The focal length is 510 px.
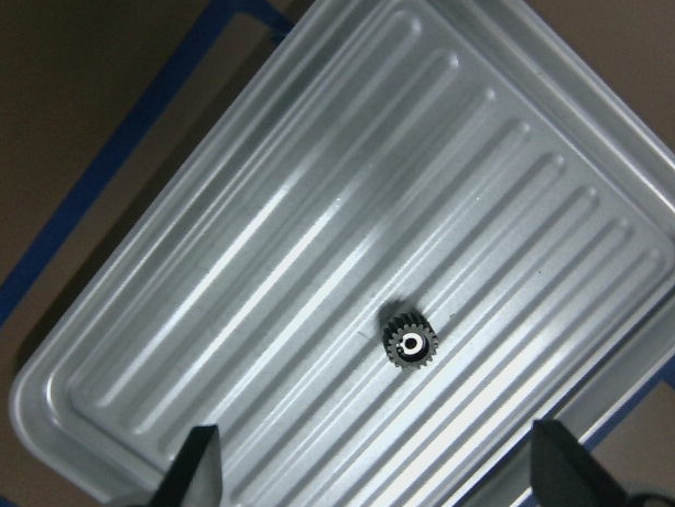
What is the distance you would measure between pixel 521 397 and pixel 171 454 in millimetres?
157

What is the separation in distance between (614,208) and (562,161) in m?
0.03

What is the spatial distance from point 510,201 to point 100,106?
16.6 centimetres

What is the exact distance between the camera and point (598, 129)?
0.660 ft

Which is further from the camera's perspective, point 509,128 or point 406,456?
point 406,456

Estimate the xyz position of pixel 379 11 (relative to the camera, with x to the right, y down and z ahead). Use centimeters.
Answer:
(1.6, -9.1, 19.0)

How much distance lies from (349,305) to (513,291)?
70mm

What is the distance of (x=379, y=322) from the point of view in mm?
216

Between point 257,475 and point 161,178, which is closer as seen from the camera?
point 161,178

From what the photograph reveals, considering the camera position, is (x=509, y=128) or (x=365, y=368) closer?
(x=509, y=128)

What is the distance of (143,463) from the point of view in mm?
227

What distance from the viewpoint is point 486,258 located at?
0.21 m

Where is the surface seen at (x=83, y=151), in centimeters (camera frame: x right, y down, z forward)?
(-10.0, -4.0, 20.0)

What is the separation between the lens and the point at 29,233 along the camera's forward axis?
0.21m

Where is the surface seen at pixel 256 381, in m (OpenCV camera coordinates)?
(-0.035, 0.055, 0.221)

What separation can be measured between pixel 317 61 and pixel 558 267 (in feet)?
0.42

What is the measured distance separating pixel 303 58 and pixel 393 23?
37 millimetres

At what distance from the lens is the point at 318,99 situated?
0.20m

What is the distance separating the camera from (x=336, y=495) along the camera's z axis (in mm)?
233

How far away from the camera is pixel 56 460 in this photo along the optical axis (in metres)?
0.22

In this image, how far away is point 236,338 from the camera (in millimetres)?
216
